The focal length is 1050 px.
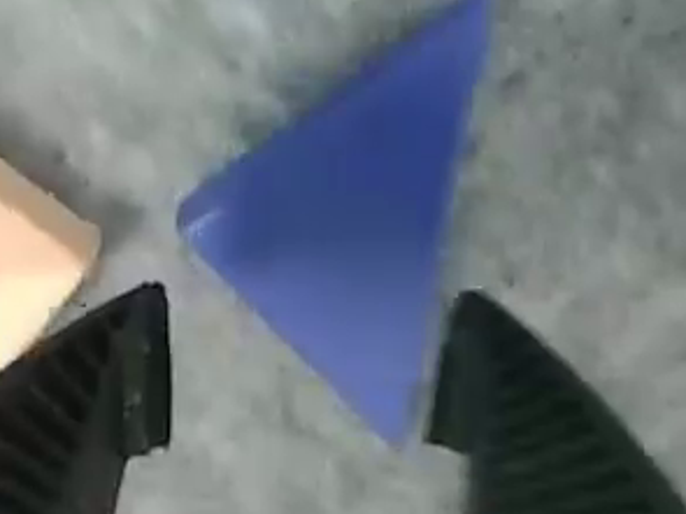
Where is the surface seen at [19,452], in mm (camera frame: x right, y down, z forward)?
(-30, 18, 99)

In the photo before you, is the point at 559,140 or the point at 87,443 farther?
the point at 559,140

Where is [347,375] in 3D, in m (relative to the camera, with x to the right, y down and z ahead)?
(0.000, 0.016, 0.149)

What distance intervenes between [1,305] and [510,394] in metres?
0.07

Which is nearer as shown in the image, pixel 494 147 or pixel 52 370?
pixel 52 370

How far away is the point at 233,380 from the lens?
0.515 feet

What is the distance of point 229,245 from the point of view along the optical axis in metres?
0.14

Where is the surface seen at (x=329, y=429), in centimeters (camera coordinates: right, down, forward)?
(-0.2, 2.6, 16.2)

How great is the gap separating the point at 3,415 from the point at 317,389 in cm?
6.4

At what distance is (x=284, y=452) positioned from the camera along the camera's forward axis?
0.537 feet

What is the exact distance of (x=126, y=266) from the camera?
14.7cm

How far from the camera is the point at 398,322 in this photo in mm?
146

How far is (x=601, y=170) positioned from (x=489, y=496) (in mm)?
62

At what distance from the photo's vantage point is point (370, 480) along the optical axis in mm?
168

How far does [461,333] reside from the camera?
12.1 cm

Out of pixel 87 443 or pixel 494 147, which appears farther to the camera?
pixel 494 147

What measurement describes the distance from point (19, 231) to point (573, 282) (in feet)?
0.25

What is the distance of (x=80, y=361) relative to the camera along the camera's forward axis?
0.365ft

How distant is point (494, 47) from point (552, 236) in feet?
0.10

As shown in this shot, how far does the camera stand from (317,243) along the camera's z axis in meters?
0.14

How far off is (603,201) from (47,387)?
0.08m
